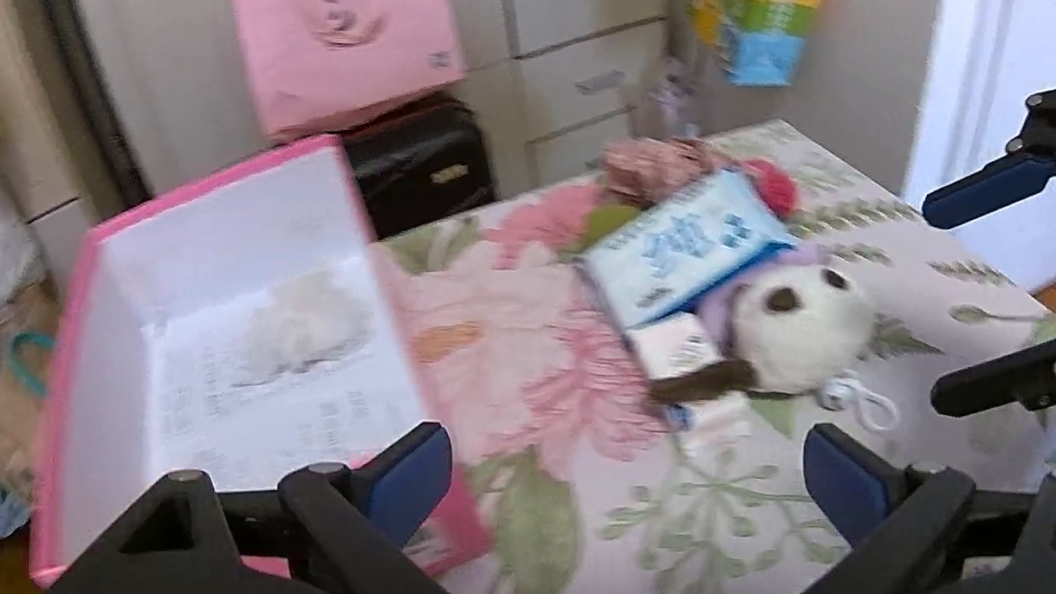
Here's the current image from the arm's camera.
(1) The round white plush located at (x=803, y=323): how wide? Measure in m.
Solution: That'd be about 0.076 metres.
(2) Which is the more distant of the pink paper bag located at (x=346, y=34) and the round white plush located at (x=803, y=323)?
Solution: The pink paper bag, by depth.
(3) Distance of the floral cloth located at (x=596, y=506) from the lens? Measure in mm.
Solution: About 319 millimetres from the camera.
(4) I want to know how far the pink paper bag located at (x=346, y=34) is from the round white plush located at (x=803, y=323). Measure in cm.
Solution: roughly 77.8 centimetres
